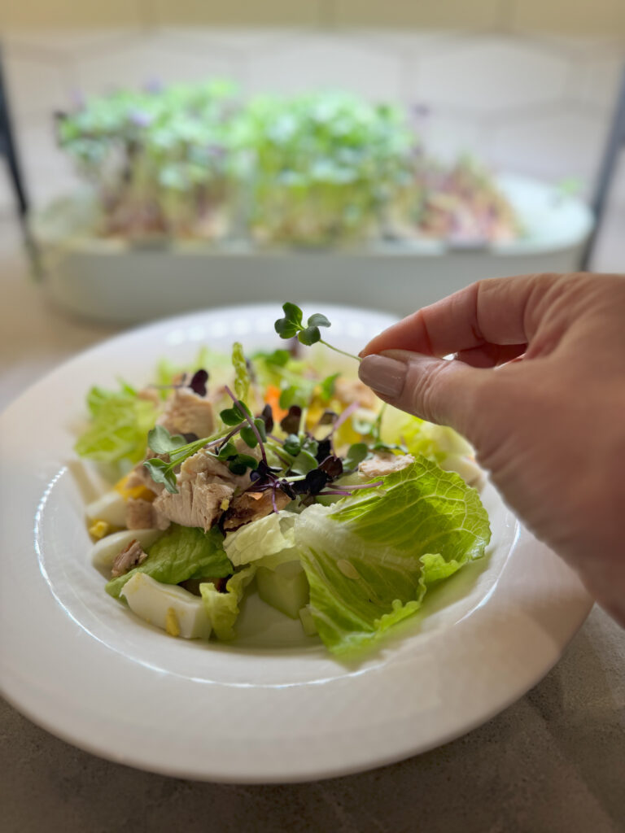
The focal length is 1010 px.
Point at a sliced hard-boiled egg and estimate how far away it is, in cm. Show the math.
Location: (168, 606)
Endpoints: (125, 584), (210, 630)
Apparent size = √((210 − 125)² + (630 − 584)²) = 97 px
Real size ≈ 3.8 cm
Distance = focal length × real size / apparent size = 1010 × 3.8 / 97 = 39.6 cm
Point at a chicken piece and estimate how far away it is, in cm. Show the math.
Location: (195, 502)
Endpoints: (156, 510), (233, 494)
Apparent size = √((233 − 156)² + (510 − 494)²) = 79 px
Real size ≈ 3.2 cm
Distance = focal length × real size / apparent size = 1010 × 3.2 / 79 = 40.9 cm
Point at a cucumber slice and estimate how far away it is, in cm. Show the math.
Location: (284, 587)
Endpoints: (258, 567), (304, 604)
Apparent size = √((304 − 258)² + (604 − 567)²) = 59 px
Real size ≈ 2.4 cm
Distance = focal length × real size / apparent size = 1010 × 2.4 / 59 = 41.1 cm
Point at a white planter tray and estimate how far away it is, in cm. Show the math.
Location: (301, 271)
Endpoints: (46, 287), (584, 242)
Apparent size = √((584 − 46)² + (287 − 242)²) = 540 px
Real size ≈ 34.8 cm
Distance = focal length × real size / apparent size = 1010 × 34.8 / 540 = 65.1 cm
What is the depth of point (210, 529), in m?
0.414
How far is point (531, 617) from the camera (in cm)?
36.3
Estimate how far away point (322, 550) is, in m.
0.397
